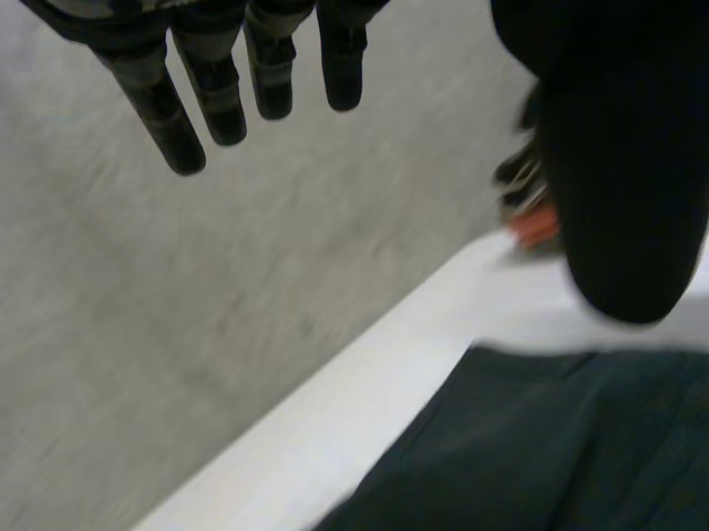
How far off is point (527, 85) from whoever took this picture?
1170 millimeters
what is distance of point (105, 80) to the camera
613 millimeters
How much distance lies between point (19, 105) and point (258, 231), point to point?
346 millimeters
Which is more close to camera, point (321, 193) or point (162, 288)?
Point (162, 288)
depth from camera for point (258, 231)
700 millimeters
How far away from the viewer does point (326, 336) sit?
735 millimeters
